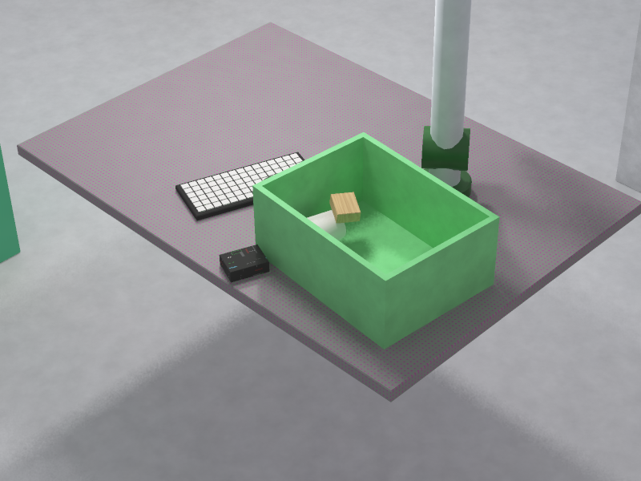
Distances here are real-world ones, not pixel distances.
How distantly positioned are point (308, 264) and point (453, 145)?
1.451ft

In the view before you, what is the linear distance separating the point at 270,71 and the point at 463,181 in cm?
69.6

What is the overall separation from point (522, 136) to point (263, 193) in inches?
75.97

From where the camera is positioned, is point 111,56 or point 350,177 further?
point 111,56

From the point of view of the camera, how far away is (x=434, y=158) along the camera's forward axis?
9.459 feet

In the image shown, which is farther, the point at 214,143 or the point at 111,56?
the point at 111,56

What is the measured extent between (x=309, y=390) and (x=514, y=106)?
1.541 metres

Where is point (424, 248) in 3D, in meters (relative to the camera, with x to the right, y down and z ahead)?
(0.218, 0.016, 2.823)

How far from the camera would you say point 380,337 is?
2.571 metres

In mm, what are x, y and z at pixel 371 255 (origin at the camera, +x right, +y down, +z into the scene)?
(106, 31, 2806)

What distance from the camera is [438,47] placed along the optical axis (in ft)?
8.850

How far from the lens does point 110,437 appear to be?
3390mm

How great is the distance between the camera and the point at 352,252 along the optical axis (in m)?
2.546

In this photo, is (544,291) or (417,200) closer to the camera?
(417,200)

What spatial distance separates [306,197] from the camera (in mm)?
2829

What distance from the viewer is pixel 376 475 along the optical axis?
327.8 cm

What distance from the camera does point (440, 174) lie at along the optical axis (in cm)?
292.1
